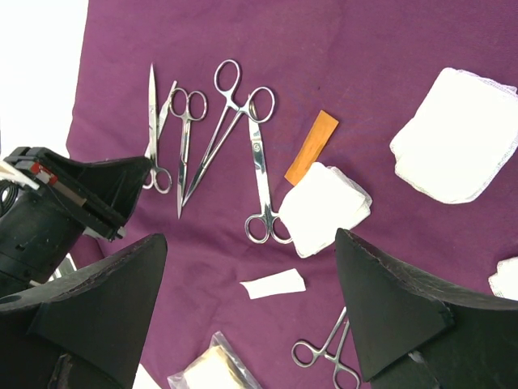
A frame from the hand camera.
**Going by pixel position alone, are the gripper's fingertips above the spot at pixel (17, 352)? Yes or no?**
Yes.

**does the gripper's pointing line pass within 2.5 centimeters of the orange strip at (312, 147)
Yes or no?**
no

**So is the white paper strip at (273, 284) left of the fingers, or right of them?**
Easy: right.

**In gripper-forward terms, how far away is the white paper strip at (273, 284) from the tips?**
Around 5 centimeters forward.

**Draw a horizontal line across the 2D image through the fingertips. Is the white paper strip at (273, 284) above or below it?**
In the 2D image, the white paper strip at (273, 284) is below the fingertips.

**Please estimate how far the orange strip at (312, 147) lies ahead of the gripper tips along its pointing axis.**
Around 11 centimeters forward.

